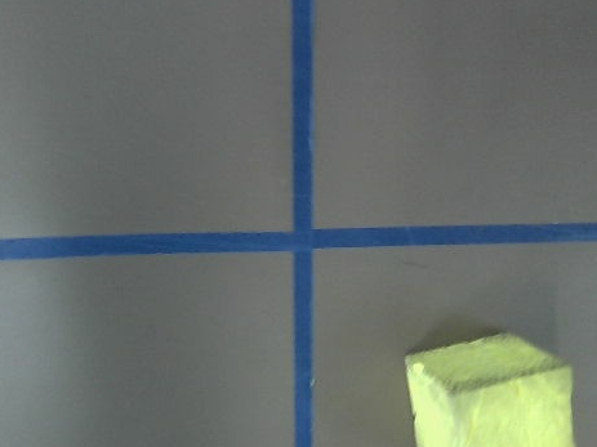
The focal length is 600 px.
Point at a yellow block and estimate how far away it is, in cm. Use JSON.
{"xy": [489, 397], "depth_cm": 26.9}
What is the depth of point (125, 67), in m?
0.275
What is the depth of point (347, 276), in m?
0.309
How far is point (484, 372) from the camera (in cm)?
28.3
